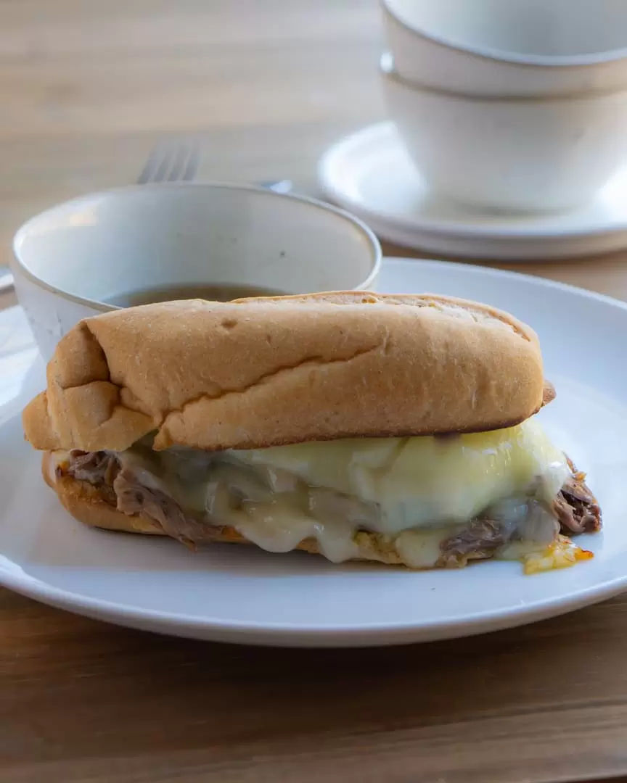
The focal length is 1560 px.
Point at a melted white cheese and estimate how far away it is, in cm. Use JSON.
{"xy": [362, 482], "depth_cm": 44.3}
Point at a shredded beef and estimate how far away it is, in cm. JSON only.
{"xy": [193, 529], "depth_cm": 44.7}
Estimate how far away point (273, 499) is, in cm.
45.5
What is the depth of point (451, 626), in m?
0.393
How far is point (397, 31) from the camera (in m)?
0.670
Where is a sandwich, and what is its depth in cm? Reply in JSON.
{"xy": [313, 428], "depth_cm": 43.5}
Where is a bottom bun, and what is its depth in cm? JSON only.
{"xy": [136, 524], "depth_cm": 44.9}
